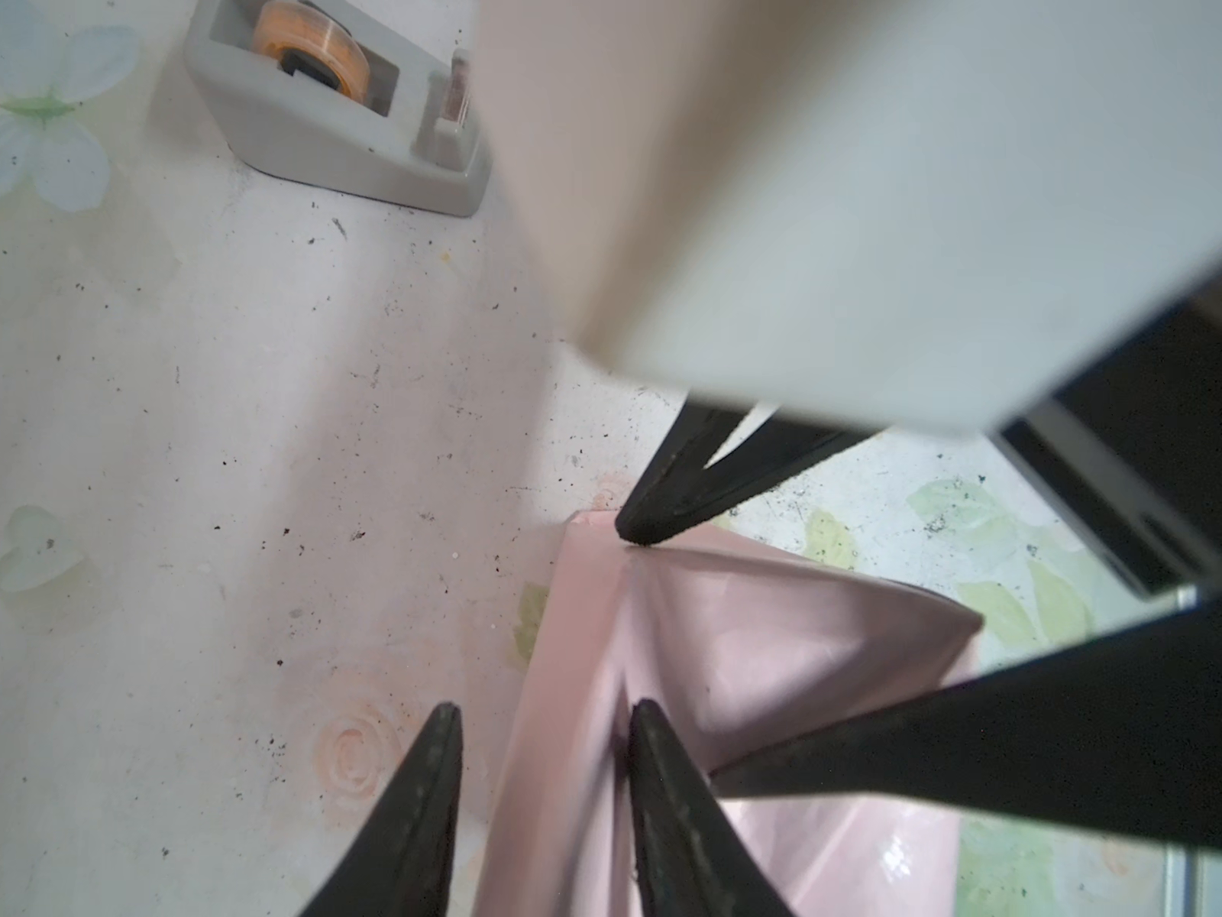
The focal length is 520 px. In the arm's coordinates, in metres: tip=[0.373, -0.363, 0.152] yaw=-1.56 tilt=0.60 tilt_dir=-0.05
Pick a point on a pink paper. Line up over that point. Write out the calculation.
Pink paper: pixel (767, 644)
Going straight down, the gripper lands at: (543, 739)
Gap right in the image ≈ 0.046 m
Gap up in the image ≈ 0.014 m
Image right, in the arm's axes = (cos(yaw), sin(yaw)) = (cos(-1.56), sin(-1.56)) = (0.011, -1.000)
Image up, in the arm's axes = (-sin(yaw), cos(yaw)) = (1.000, 0.011)
Move = gap right × image right + gap up × image up = 0.046 × (0.011, -1.000) + 0.014 × (1.000, 0.011) = (0.015, -0.046) m
Goal = tip + move = (0.373, -0.363) + (0.015, -0.046) = (0.388, -0.409) m
Distance to move = √(0.015² + (-0.046)²) = 0.048 m
Lined up before moving (within 0.02 m)? 0.048 ≥ 0.02, so no
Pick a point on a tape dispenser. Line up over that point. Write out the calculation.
Tape dispenser: pixel (339, 109)
Going straight down, the gripper lands at: (543, 739)
Gap right in the image ≈ -0.077 m
Gap up in the image ≈ 0.190 m
Image right, in the arm's axes = (cos(yaw), sin(yaw)) = (cos(-1.56), sin(-1.56)) = (0.011, -1.000)
Image up, in the arm's axes = (-sin(yaw), cos(yaw)) = (1.000, 0.011)
Move = gap right × image right + gap up × image up = -0.077 × (0.011, -1.000) + 0.190 × (1.000, 0.011) = (0.189, 0.079) m
Goal = tip + move = (0.373, -0.363) + (0.189, 0.079) = (0.562, -0.284) m
Distance to move = √(0.189² + 0.079²) = 0.205 m
Lined up before moving (within 0.02 m)? 0.205 ≥ 0.02, so no
